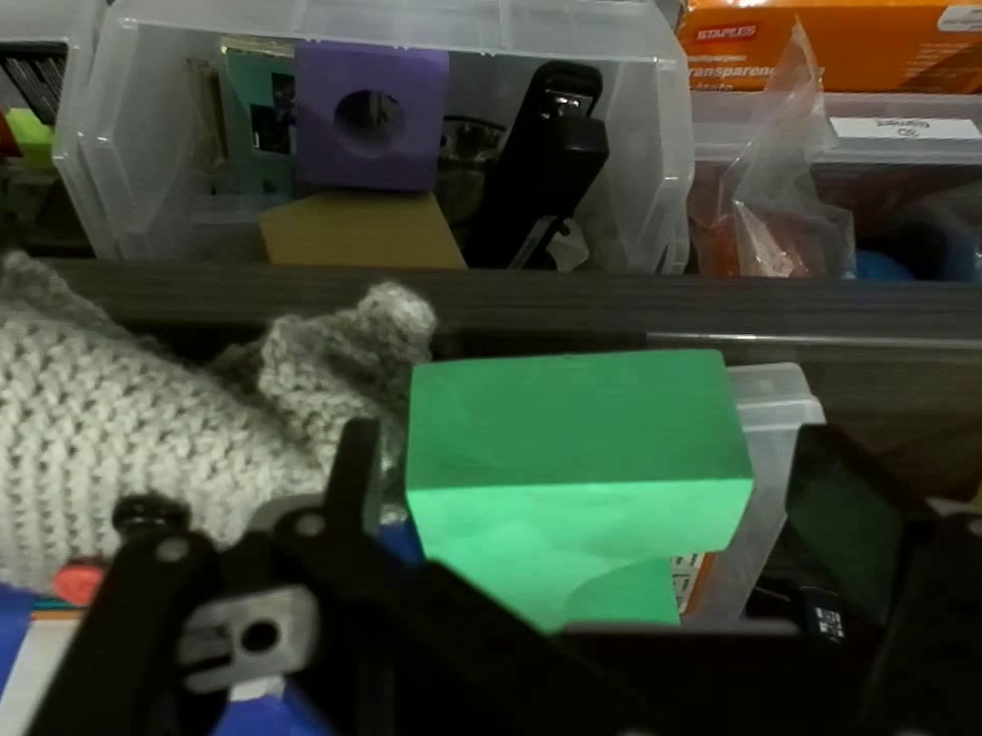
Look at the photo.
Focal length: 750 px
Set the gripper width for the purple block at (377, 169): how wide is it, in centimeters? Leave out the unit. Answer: 7.5
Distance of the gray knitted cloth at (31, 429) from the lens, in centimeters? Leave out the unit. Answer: 16.6
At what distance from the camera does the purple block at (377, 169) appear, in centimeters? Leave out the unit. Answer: 40.5
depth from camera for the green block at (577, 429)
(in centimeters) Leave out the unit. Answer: 16.5
